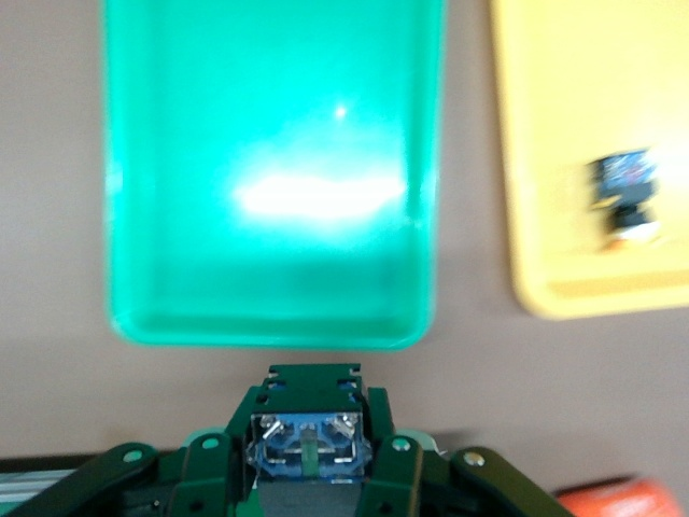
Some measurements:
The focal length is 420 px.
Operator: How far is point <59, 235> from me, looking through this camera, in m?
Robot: Approximately 0.339 m.
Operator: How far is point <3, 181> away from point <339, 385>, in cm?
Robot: Somewhere around 35.2 cm.
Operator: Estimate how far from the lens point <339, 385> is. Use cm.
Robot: I'd estimate 14.4 cm.
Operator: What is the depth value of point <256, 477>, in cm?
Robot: 12.3 cm, roughly.
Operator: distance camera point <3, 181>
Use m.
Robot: 0.335 m or so.
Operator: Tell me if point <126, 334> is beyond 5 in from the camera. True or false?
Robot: true
